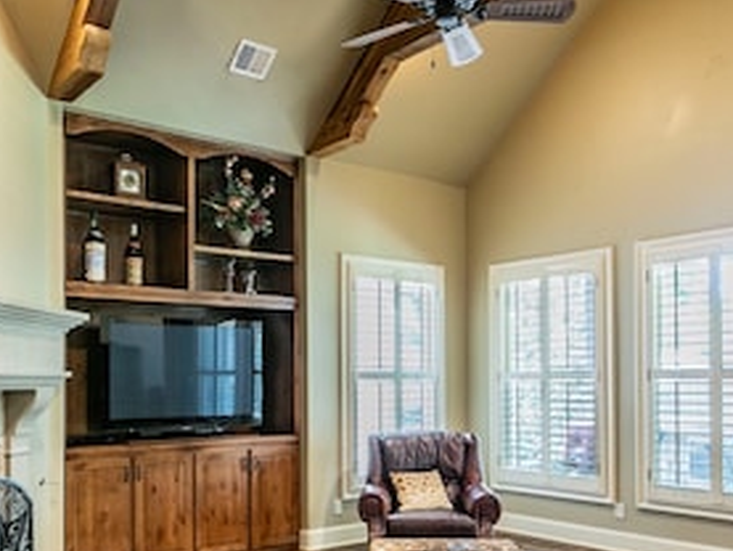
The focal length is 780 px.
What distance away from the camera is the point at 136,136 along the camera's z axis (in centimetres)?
559

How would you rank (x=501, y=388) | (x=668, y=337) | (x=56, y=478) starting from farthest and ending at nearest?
(x=501, y=388) > (x=668, y=337) > (x=56, y=478)

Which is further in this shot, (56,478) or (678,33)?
(678,33)

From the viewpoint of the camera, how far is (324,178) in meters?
6.49

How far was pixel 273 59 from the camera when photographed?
5.67m

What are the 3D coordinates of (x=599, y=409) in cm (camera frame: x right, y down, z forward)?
(182, 108, 617)

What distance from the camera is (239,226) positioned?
601cm

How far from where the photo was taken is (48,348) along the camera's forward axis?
4263mm

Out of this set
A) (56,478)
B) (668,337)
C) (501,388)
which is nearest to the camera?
(56,478)

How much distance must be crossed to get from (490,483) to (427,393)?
0.99m

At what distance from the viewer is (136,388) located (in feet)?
17.3

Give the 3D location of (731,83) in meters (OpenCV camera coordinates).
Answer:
(2.45, -1.25, 5.70)

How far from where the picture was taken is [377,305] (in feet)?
21.8

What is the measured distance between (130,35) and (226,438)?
2.77m

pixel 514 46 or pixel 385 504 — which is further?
pixel 514 46

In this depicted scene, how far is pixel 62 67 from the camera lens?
4.71 meters

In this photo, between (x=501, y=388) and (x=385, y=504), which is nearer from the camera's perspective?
(x=385, y=504)

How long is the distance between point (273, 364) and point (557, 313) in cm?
237

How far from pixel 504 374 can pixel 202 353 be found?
2763 mm

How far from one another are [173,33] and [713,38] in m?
3.67

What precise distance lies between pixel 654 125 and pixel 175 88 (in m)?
3.46

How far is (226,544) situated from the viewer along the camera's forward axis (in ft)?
18.1

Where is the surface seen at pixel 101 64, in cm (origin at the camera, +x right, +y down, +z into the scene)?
(-148, -114, 447)
